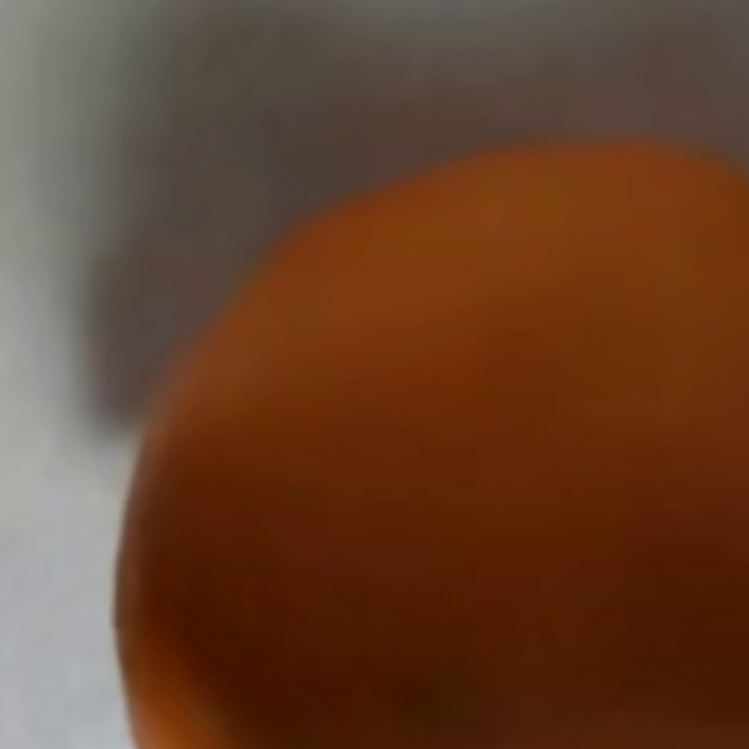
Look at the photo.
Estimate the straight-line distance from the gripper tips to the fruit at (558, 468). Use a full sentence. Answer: The straight-line distance between the gripper tips and the fruit at (558, 468) is 27mm.
